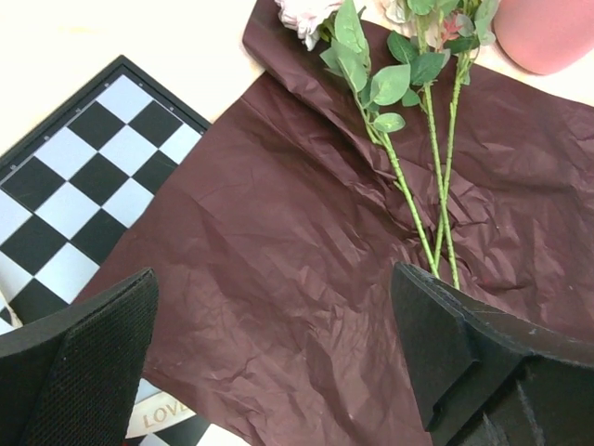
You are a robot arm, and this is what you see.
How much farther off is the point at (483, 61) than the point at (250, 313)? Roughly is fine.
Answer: 188 mm.
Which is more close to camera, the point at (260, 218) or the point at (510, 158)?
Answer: The point at (260, 218).
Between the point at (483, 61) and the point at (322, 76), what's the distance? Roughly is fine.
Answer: 248 mm.
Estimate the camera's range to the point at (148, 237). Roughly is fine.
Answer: 327 mm.
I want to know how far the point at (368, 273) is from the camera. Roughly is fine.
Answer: 375 mm.
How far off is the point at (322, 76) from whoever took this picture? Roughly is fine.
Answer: 405 mm.
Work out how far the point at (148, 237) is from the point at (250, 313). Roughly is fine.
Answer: 105 mm.
